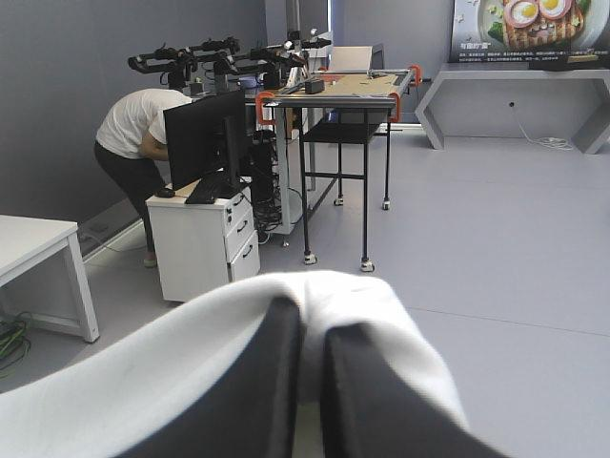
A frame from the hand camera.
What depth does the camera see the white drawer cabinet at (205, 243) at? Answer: 2.26 meters
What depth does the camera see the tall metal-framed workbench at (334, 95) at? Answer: 2.37 meters
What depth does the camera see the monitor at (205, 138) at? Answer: 2.16 meters
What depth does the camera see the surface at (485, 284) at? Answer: 2.46 meters
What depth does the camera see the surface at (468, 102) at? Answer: 4.86 meters
